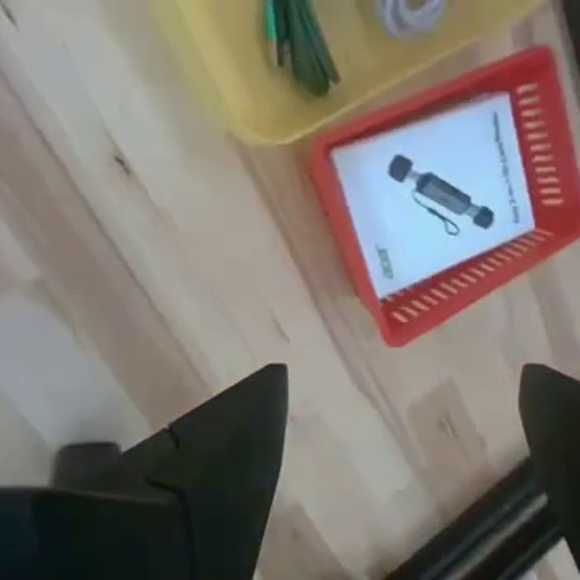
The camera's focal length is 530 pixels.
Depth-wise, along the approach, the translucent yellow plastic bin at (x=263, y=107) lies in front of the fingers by 0.197 metres.
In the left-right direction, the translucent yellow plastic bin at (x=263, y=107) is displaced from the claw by 0.060 metres to the left.
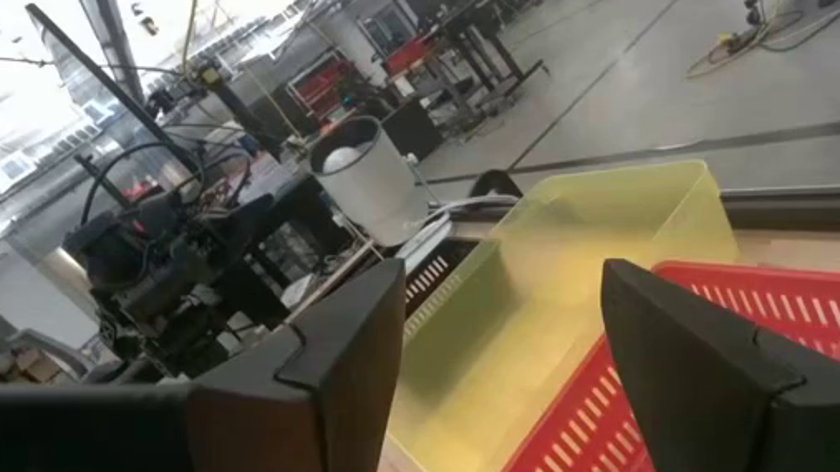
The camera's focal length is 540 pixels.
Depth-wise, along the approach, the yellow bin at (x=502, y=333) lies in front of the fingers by 0.291 metres.
